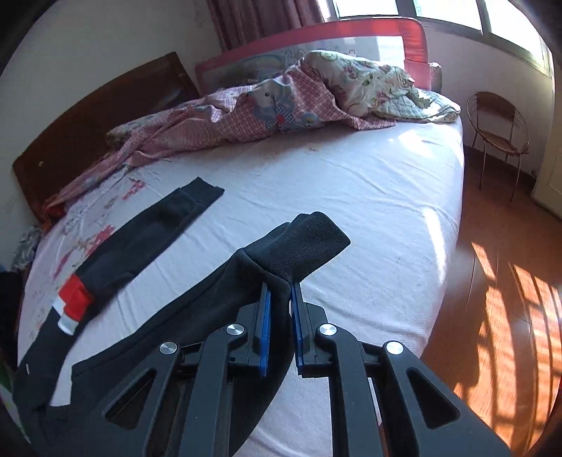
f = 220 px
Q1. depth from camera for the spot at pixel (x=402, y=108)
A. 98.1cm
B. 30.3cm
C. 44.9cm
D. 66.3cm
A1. C.

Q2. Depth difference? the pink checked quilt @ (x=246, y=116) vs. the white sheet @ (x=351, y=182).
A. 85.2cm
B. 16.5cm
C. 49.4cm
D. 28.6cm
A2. B.

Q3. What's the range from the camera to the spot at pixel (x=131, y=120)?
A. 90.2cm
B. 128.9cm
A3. B.

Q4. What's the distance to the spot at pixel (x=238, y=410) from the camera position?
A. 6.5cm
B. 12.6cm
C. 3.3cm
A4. B.

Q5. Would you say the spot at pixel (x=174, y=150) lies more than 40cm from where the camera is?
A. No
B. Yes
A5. B.

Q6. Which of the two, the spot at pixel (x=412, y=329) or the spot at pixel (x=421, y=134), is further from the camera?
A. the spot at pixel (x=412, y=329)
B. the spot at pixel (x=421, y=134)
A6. B.

